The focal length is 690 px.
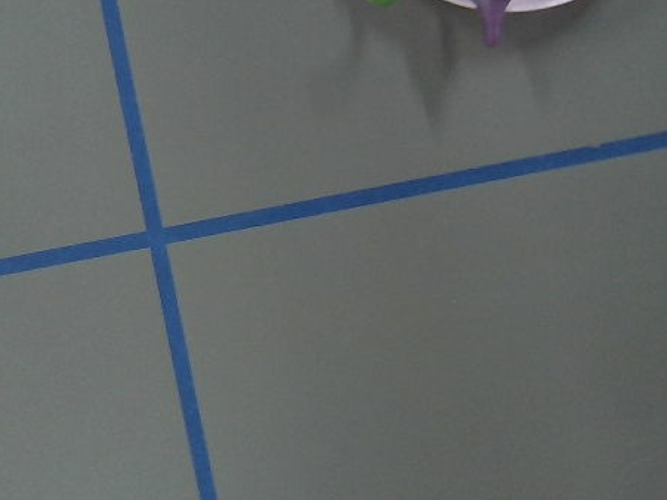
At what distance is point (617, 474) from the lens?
16.53 inches

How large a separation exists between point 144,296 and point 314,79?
0.556 feet

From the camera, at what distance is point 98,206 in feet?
1.378

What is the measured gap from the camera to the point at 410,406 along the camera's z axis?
0.420 meters

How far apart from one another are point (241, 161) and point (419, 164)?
0.109 metres

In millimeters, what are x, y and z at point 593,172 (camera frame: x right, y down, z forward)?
(159, -48, 422)

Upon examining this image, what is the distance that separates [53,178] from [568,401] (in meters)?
0.343

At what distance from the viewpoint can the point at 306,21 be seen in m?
0.422

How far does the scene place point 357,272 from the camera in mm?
420

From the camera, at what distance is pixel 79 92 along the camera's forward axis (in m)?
0.421

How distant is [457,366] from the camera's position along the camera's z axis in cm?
42.0

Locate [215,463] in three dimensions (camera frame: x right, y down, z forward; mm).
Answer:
(-72, 130, 419)

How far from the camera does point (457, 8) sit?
1.383 ft

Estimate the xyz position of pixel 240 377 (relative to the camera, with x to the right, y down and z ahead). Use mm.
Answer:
(-57, 78, 419)

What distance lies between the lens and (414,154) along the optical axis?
0.421 metres

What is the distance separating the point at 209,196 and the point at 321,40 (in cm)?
11.8

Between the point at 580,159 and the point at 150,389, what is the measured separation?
29.9cm

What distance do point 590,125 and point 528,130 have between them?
0.038 meters
